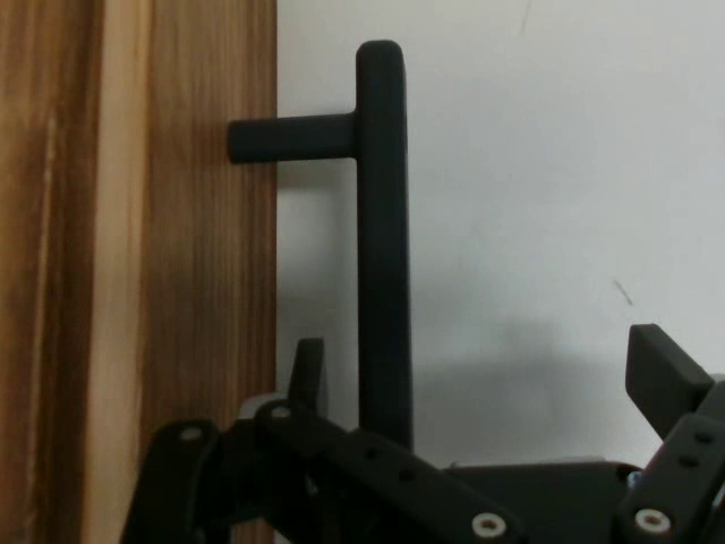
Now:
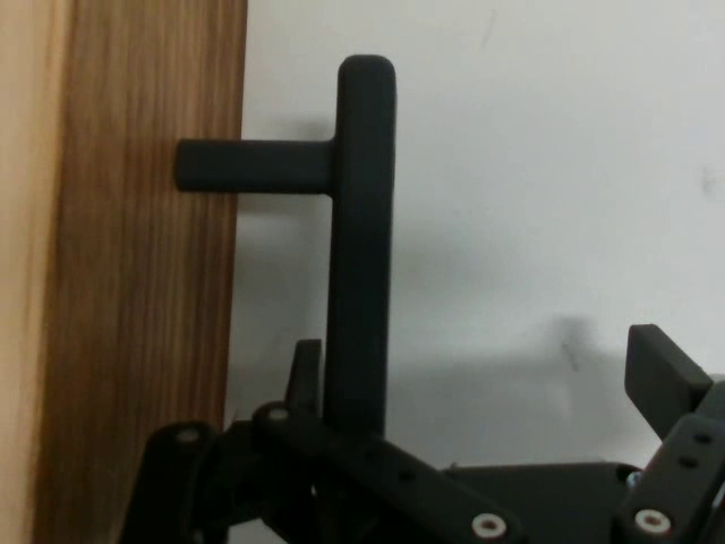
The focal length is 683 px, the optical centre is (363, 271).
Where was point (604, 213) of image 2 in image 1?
[641, 166]
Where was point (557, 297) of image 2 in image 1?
[605, 241]
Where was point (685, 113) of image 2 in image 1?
[707, 75]
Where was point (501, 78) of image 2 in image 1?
[542, 58]
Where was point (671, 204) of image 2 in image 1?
[700, 154]
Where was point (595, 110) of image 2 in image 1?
[627, 78]
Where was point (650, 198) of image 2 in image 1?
[681, 150]
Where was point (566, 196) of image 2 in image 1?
[607, 154]
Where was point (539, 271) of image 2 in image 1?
[588, 220]
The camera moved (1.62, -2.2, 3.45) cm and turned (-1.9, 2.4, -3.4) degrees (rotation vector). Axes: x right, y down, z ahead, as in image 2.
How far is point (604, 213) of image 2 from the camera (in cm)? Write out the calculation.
Match in image 1: (641, 166)
Lens distortion: small
With the camera's turn undone = (641, 166) rotated by (1.9, -2.4, 3.4) degrees = (616, 160)
Disparity in y = 160 - 213 = -53 px
Pixels from centre = 160 - 271 = -111 px
Depth = (focal length * move down - pixels from centre * move ahead) / disparity = (683 * (-2.2) - (-111) * 3.45) / (-53) = (-1502.6 - (-382.95)) / (-53) = -1119.65 / (-53) = 21.1 cm
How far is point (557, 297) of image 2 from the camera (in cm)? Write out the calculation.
Match in image 1: (605, 241)
Lens distortion: small
With the camera's turn undone = (605, 241) rotated by (1.9, -2.4, 3.4) degrees = (576, 232)
Disparity in y = 232 - 297 = -65 px
Pixels from centre = 232 - 271 = -39 px
Depth = (focal length * move down - pixels from centre * move ahead) / disparity = (683 * (-2.2) - (-39) * 3.45) / (-65) = (-1502.6 - (-134.55)) / (-65) = -1368.05 / (-65) = 21.0 cm
